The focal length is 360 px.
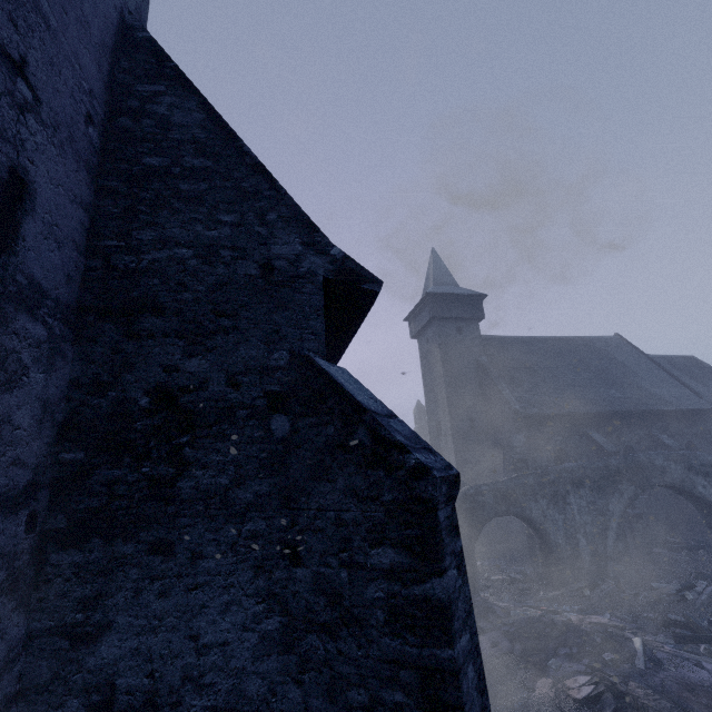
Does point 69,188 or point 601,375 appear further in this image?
point 601,375

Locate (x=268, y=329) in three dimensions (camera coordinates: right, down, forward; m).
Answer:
(-0.93, -0.28, 3.81)

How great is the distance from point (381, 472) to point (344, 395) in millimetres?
754

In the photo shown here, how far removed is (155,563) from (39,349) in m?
2.02

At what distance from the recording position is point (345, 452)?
10.3ft

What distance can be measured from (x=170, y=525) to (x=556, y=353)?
86.0 feet

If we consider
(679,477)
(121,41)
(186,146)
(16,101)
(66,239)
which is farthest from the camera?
(679,477)

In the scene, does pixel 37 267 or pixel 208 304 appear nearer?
pixel 37 267

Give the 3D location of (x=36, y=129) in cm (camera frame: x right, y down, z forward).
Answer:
(-264, -187, 294)

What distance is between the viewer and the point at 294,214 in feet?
14.1

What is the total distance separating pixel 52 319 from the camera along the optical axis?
10.2 feet

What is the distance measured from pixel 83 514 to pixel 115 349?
1475 millimetres

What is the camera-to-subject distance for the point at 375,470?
2.95m

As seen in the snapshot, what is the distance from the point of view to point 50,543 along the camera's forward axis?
9.59ft

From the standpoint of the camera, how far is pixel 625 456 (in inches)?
587

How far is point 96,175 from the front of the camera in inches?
154

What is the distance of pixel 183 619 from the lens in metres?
2.93

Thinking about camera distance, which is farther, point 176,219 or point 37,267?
point 176,219

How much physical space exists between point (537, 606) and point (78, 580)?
14.4 metres

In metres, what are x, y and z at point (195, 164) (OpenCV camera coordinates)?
(-1.94, -2.31, 4.29)

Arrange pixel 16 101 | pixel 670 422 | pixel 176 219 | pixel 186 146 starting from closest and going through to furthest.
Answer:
pixel 16 101, pixel 176 219, pixel 186 146, pixel 670 422

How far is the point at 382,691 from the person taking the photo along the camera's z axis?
2594 millimetres

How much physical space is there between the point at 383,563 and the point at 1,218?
12.5 feet
